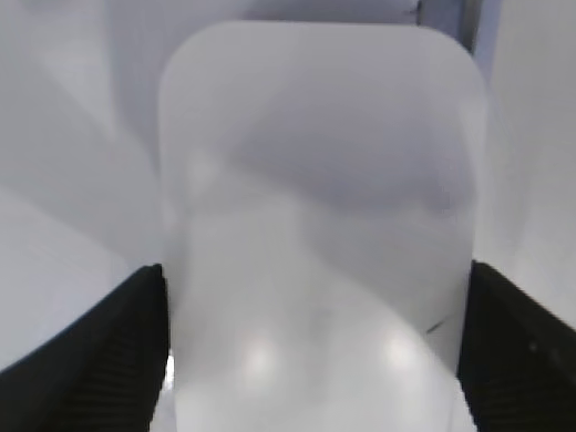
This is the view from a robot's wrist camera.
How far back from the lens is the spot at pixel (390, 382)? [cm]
11.5 centimetres.
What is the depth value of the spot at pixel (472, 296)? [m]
0.108 metres.
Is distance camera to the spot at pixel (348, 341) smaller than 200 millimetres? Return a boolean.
True
